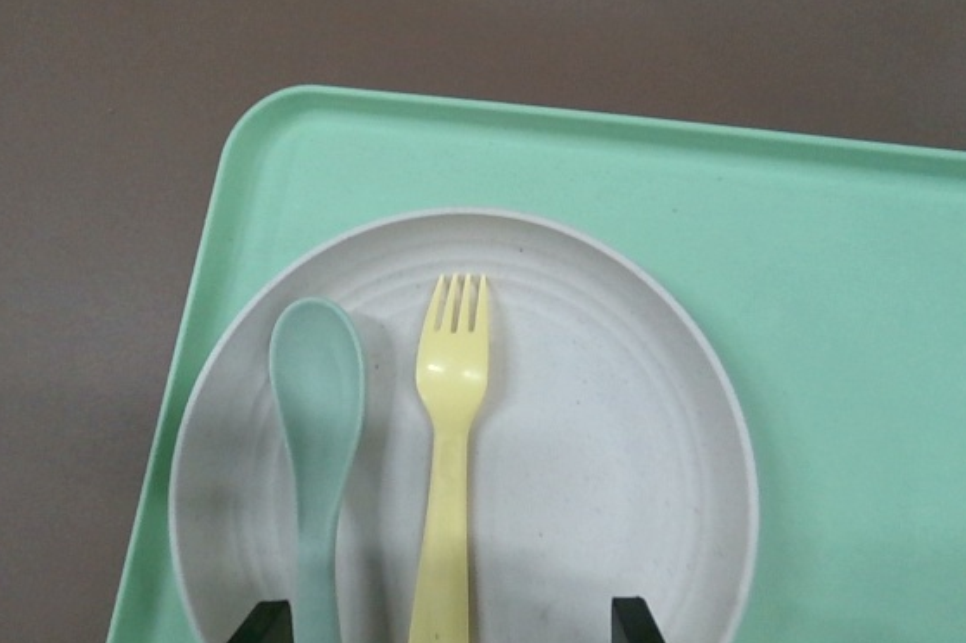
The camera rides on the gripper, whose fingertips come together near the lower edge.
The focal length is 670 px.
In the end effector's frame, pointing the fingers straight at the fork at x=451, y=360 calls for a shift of 0.004 meters to the left and 0.058 meters up.
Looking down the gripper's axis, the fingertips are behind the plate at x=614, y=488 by 0.065 meters.
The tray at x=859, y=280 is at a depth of 0.227 meters.
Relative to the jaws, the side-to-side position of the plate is 0.051 meters to the right.
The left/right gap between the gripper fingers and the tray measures 0.135 meters to the right.
